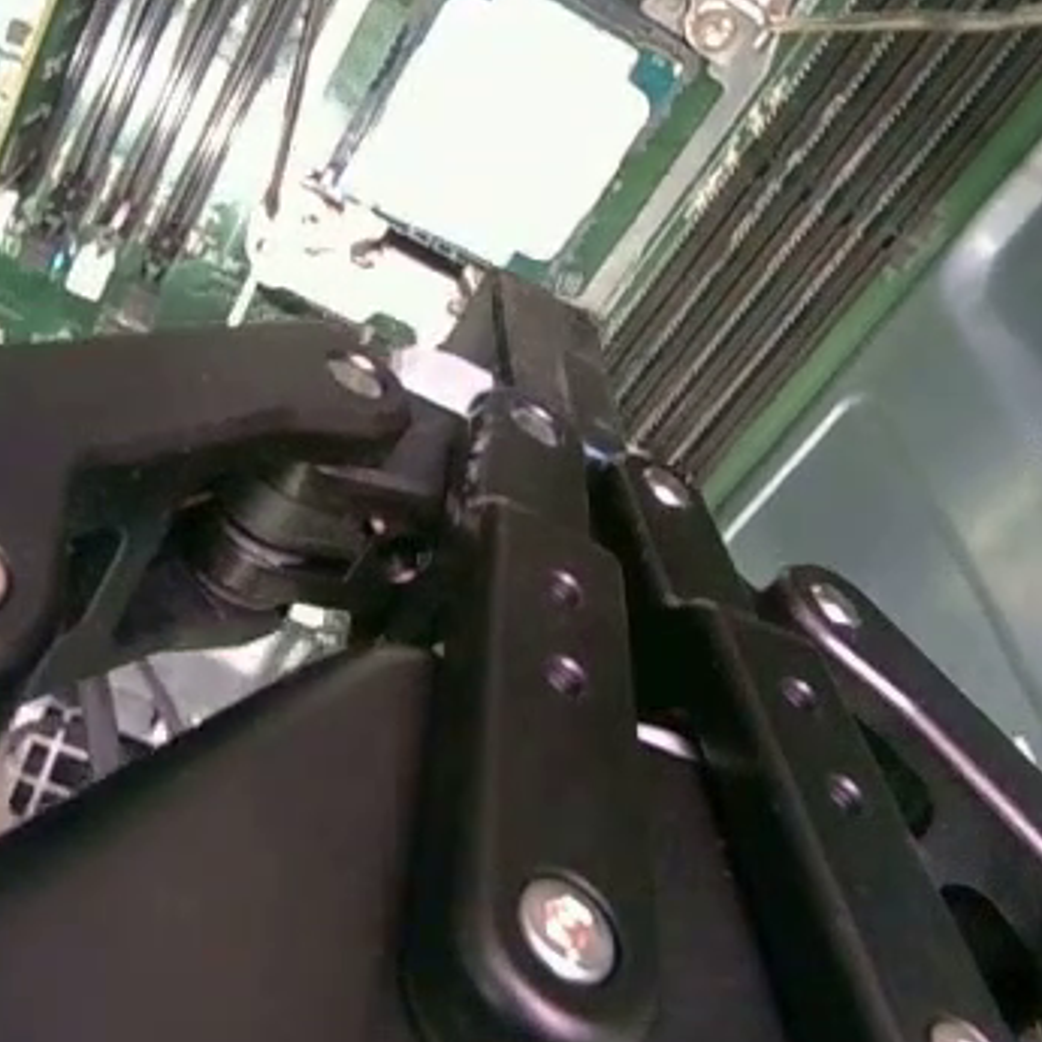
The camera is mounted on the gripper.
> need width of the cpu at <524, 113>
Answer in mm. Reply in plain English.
For the cpu at <524, 113>, the width is 44 mm.
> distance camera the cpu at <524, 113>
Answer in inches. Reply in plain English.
The camera sees the cpu at <524, 113> at a depth of 8.8 in.
